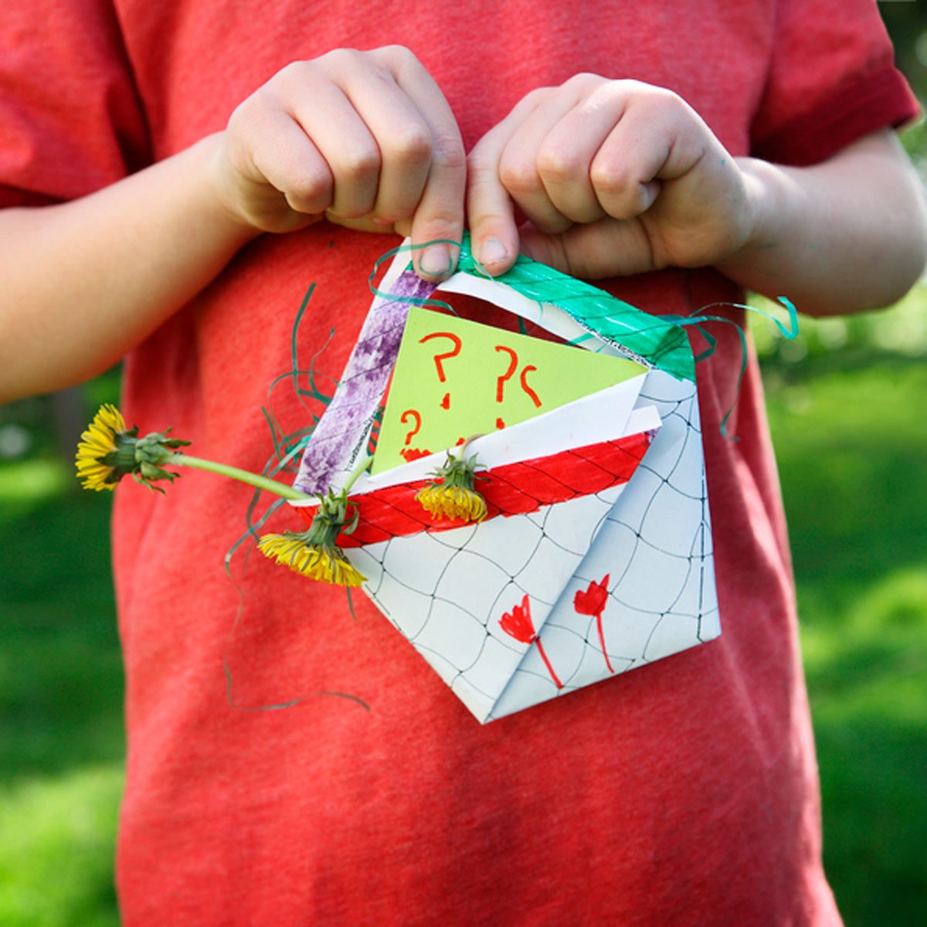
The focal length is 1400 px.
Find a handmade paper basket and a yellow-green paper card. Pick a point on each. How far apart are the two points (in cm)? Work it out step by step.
Handmade paper basket: pixel (539, 483), depth ≈ 47.9 cm
Yellow-green paper card: pixel (478, 384), depth ≈ 47.7 cm
Gap across the image ≈ 4.0 cm
Depth gap = 47.9 - 47.7 = 0.2 cm
Straight-line distance = √(gap across the image² + depth gap²) = √(4.0² + 0.2²) = 4.0 cm
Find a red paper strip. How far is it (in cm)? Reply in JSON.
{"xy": [500, 488], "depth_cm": 48.1}
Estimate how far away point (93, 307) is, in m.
0.567
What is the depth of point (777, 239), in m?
0.555
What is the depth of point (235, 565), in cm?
56.4
